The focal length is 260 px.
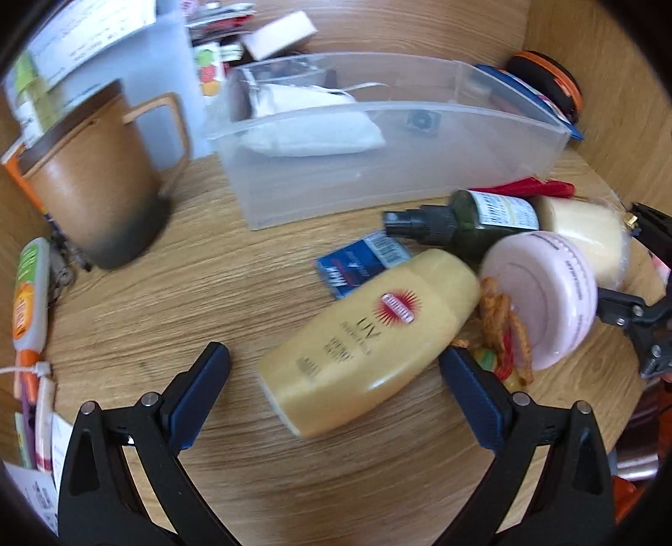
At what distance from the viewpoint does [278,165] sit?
119 mm

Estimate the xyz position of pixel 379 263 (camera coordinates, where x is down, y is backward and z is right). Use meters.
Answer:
(-0.005, -0.134, 0.023)

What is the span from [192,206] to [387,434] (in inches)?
7.70

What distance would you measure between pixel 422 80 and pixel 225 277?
0.926 feet

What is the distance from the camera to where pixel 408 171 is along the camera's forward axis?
5.66 inches

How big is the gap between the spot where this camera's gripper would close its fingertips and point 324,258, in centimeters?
4.4

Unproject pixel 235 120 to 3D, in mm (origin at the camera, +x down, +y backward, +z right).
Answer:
(-104, -145, -68)

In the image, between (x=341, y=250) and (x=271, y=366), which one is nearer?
(x=271, y=366)

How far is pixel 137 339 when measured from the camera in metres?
0.116

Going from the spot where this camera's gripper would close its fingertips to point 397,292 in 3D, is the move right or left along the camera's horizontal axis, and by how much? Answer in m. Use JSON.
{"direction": "right", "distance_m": 0.025}

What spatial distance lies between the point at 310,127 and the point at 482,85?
0.767 feet

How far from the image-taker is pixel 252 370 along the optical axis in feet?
0.366

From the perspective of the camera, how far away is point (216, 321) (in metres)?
0.124

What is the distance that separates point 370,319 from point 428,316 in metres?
0.023

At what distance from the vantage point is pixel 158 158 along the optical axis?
0.635 feet

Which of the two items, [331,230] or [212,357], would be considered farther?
[331,230]

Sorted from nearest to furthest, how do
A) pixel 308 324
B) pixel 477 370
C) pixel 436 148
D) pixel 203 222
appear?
pixel 477 370, pixel 308 324, pixel 436 148, pixel 203 222

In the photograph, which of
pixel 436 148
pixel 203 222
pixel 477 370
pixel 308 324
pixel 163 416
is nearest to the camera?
pixel 163 416

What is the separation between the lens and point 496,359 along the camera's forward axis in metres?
0.092

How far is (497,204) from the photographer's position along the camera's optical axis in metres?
0.113

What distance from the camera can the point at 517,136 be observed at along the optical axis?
0.408ft

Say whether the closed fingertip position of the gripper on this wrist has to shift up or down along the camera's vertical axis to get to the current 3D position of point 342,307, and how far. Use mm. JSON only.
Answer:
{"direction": "up", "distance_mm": 20}

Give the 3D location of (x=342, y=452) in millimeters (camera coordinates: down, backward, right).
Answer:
(78, -91, 3)

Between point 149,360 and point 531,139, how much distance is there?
28.4 centimetres

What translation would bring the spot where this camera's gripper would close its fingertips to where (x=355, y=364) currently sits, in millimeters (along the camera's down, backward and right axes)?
(-2, 43, 7)

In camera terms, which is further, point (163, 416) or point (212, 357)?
point (212, 357)
